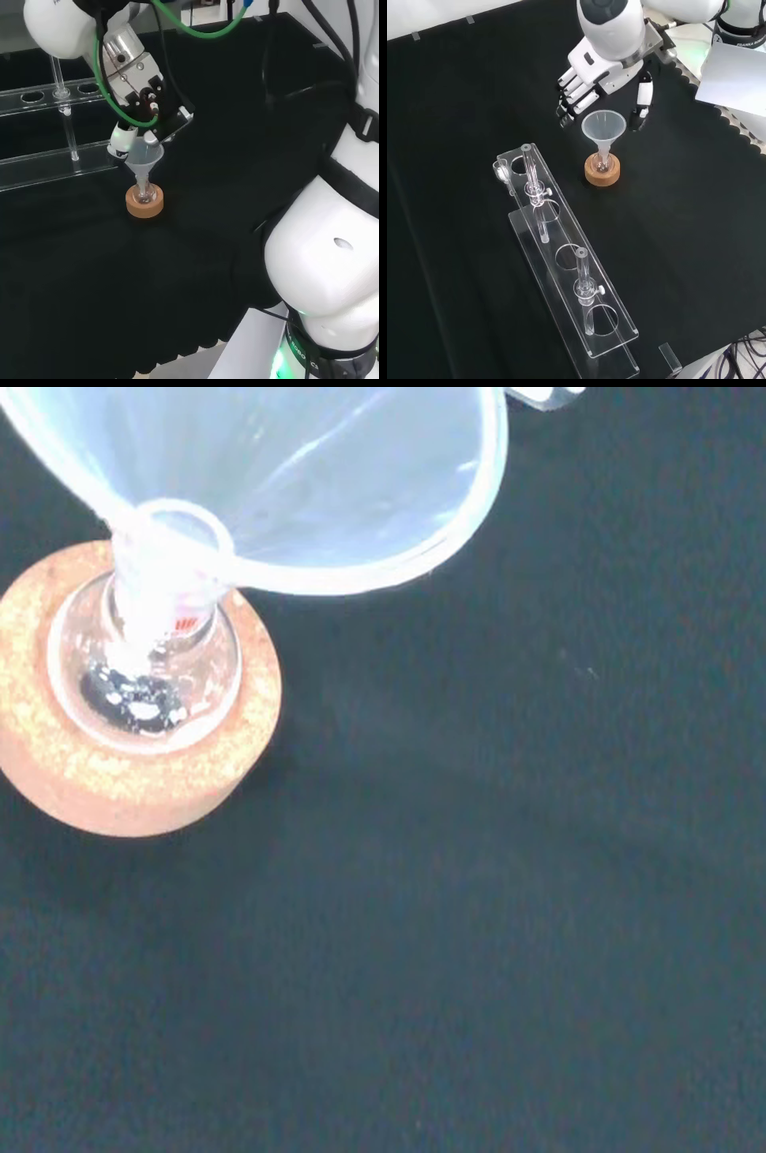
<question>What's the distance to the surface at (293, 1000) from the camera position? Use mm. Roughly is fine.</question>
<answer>280 mm</answer>
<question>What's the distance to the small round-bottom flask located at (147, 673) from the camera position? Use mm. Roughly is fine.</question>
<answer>246 mm</answer>
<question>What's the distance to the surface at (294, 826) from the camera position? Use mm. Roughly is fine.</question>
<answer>298 mm</answer>
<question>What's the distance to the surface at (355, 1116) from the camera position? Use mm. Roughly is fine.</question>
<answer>276 mm</answer>
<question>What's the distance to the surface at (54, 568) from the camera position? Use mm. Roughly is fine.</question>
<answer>261 mm</answer>
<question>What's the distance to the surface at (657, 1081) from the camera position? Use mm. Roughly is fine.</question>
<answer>319 mm</answer>
